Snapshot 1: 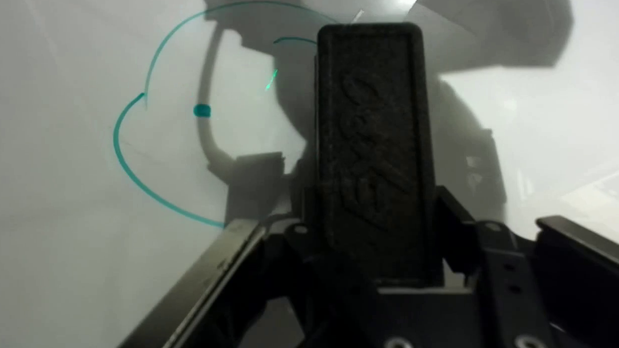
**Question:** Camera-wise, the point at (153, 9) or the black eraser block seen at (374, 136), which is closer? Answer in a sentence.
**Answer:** The black eraser block seen at (374, 136) is in front.

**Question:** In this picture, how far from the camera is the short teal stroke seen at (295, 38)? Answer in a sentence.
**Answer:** It's about 24cm away.

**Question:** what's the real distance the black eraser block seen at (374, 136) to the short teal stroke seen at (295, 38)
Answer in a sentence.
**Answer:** They're about 12cm apart.

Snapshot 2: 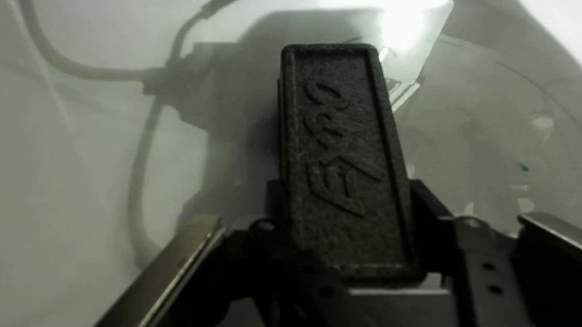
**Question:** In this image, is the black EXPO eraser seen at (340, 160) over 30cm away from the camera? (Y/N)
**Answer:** N

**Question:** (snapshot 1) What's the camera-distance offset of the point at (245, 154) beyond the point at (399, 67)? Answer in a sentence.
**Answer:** I'd say 4cm.

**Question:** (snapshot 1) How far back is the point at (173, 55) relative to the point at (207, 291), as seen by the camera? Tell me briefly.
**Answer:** By about 13cm.

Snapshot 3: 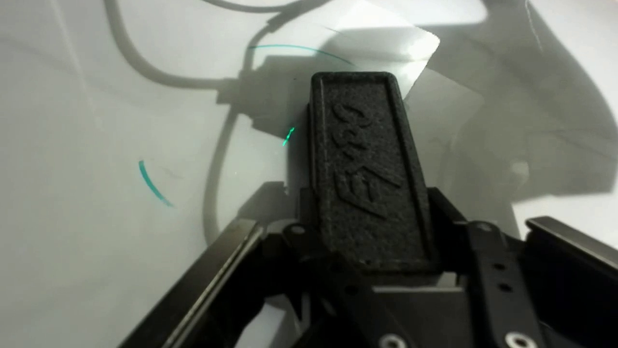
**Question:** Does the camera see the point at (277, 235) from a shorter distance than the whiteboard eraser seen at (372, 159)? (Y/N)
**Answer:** Y

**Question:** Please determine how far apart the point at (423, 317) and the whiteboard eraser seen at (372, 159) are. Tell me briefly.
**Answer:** Estimated: 9cm.

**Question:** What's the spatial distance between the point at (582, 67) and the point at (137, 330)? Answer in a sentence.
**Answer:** I'd say 44cm.

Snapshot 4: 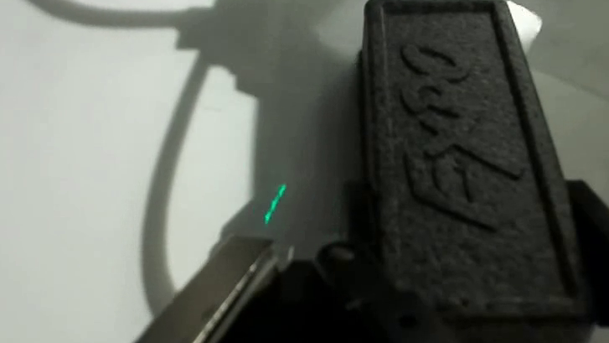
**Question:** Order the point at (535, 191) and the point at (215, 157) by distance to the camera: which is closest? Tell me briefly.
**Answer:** The point at (535, 191).

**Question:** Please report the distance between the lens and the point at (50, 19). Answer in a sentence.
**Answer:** The camera is 22cm from the point at (50, 19).

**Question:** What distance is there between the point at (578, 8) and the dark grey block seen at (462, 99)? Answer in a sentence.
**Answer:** That's roughly 15cm.

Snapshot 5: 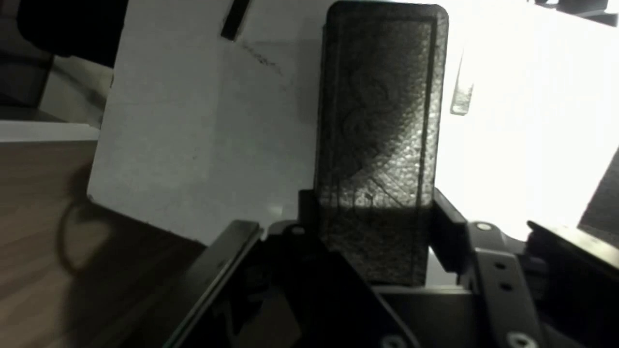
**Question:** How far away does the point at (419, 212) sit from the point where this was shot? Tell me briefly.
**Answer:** Somewhere near 15cm.

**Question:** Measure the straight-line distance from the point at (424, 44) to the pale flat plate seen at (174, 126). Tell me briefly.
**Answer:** Estimated: 16cm.

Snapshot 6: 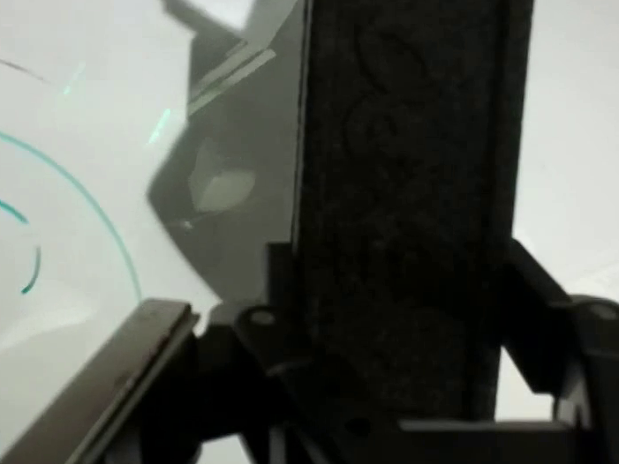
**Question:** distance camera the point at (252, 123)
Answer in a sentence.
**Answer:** That's 32cm.

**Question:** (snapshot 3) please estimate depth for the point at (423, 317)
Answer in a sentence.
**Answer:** The point at (423, 317) sits about 9cm away.

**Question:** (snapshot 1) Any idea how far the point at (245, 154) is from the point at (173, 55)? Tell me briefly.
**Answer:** 8cm

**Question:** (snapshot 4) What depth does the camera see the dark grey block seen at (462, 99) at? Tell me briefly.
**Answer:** 17cm or so.

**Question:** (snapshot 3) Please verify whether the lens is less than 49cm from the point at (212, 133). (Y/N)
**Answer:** Y

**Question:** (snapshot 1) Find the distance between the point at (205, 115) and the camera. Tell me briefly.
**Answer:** Around 21cm.

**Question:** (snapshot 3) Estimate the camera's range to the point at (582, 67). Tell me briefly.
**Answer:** Looks like 35cm.

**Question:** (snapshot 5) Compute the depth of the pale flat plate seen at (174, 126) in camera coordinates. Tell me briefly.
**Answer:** Around 23cm.

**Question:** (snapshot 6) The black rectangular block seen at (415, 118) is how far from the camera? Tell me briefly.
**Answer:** Roughly 15cm.

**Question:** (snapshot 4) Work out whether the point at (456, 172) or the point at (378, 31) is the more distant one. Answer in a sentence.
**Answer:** The point at (378, 31) is further.

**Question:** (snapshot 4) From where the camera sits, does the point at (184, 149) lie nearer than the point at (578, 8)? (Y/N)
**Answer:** Y

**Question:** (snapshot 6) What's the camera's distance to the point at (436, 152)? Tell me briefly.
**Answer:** About 15cm.

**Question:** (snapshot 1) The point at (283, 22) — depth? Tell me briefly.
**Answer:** Maybe 24cm.

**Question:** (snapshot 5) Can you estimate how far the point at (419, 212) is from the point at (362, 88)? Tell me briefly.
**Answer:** Approximately 6cm.

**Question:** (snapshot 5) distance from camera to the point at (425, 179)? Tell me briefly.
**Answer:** 15cm or so.

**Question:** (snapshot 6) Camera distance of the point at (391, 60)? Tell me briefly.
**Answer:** 15cm or so.

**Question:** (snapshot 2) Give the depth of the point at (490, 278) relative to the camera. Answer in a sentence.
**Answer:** Its depth is about 9cm.

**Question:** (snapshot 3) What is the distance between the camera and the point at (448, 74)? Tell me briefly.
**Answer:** Looks like 29cm.

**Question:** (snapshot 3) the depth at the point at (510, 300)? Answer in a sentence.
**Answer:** I'd say 8cm.

